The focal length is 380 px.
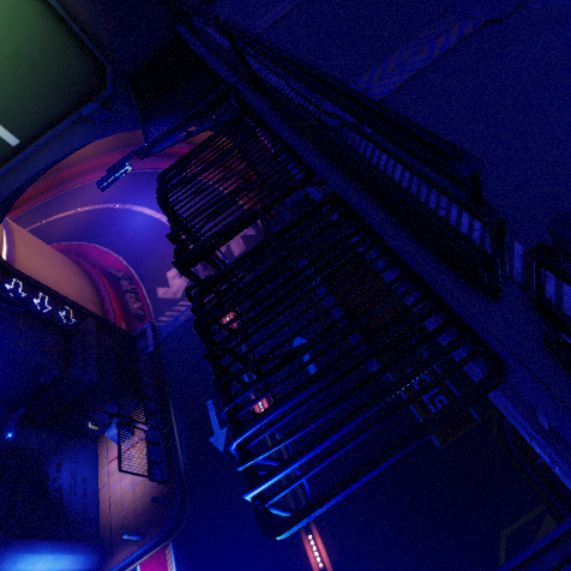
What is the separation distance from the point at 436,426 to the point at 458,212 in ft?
6.02

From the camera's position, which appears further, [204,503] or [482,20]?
[204,503]

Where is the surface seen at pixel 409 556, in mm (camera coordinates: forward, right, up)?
(12812, 4202, -9012)

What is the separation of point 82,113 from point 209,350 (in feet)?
37.2

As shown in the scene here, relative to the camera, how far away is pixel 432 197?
356 cm

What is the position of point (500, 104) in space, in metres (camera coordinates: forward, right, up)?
(3.76, 2.25, 1.88)

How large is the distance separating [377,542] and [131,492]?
1232 centimetres

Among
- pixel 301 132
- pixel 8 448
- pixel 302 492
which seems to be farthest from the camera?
pixel 8 448

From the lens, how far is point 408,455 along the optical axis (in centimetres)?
1440

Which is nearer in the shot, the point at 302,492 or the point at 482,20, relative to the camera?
the point at 482,20

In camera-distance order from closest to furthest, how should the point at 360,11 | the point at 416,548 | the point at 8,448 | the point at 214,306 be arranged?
the point at 214,306, the point at 360,11, the point at 416,548, the point at 8,448

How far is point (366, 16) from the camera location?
250 inches

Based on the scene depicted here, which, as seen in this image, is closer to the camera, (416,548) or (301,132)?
(301,132)

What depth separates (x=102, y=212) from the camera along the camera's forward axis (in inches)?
1576

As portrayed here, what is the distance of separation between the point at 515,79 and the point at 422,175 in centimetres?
267

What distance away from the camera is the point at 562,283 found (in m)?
2.57

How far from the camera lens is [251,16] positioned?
9327mm

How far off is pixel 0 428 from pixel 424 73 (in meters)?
21.9

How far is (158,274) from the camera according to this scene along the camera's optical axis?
2919 centimetres

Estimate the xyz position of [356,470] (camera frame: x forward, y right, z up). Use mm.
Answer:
(2839, 539, -1360)

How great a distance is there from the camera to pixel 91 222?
131 ft

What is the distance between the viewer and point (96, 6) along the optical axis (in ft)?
37.0

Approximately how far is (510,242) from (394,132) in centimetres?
150
